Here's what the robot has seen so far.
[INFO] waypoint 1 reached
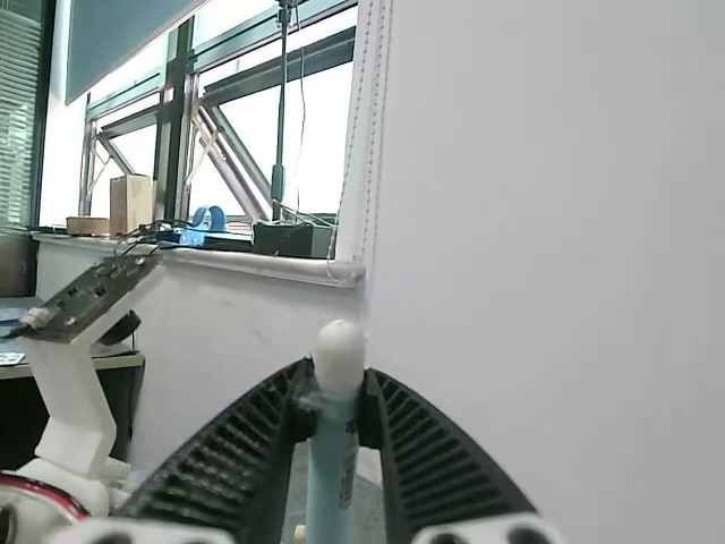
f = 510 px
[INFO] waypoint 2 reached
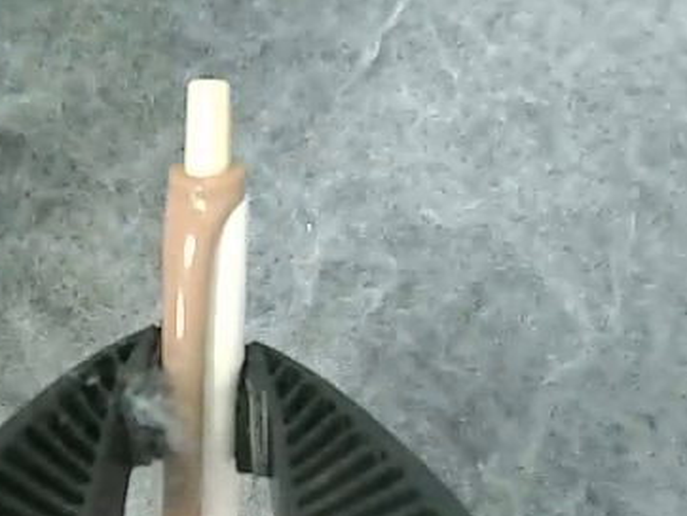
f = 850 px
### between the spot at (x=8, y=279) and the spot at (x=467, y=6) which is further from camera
The spot at (x=467, y=6).

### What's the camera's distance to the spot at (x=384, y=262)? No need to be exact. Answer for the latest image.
23 centimeters.

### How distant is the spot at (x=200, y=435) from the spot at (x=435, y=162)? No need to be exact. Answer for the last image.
13 centimeters.

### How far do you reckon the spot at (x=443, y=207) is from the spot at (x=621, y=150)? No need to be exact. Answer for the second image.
6 centimeters.

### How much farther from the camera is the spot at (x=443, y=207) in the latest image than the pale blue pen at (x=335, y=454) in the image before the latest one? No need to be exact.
11 centimeters.

